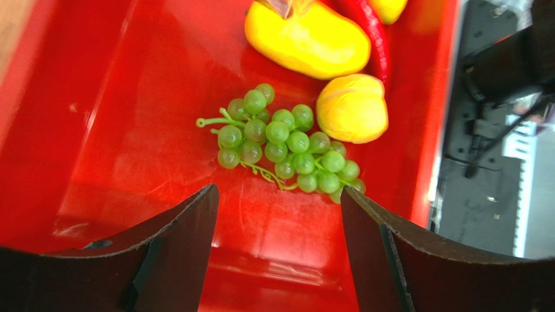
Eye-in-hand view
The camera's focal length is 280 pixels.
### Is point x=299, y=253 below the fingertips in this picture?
Yes

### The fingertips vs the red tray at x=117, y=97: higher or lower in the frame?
Lower

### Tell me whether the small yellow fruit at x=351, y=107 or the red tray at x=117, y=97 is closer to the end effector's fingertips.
The small yellow fruit

